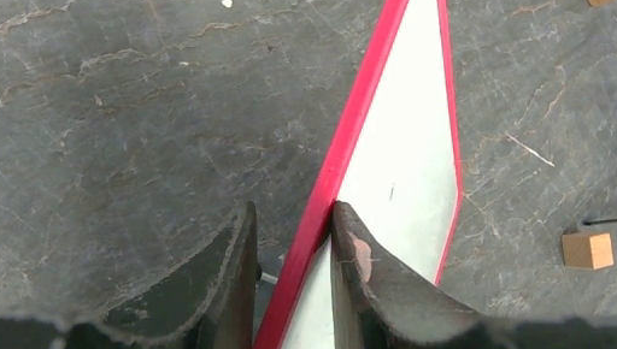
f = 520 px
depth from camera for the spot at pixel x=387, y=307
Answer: 7.8 centimeters
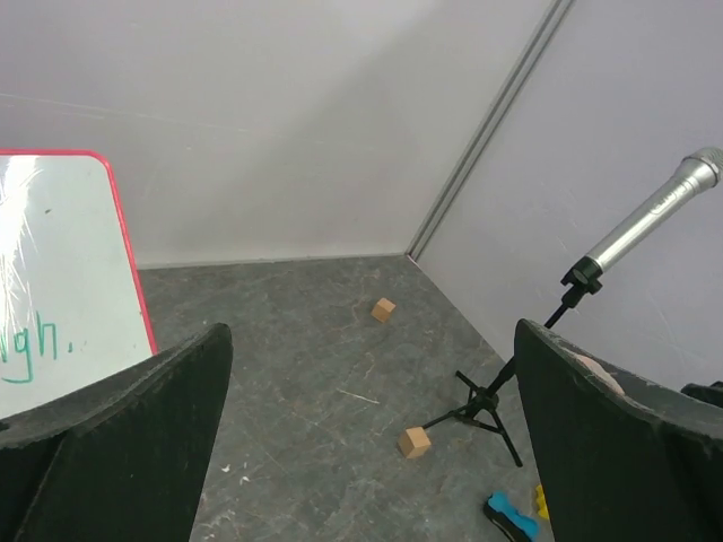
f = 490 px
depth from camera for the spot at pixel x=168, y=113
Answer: 65.0 centimeters
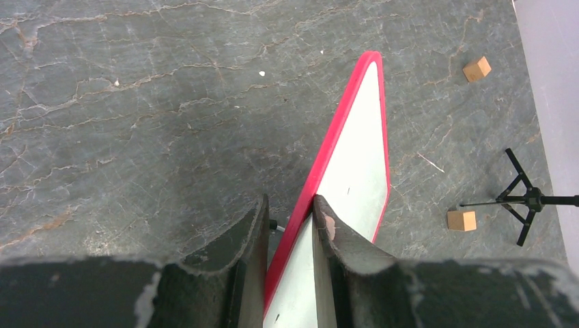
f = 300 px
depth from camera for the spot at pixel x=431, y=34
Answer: 51.0 centimeters
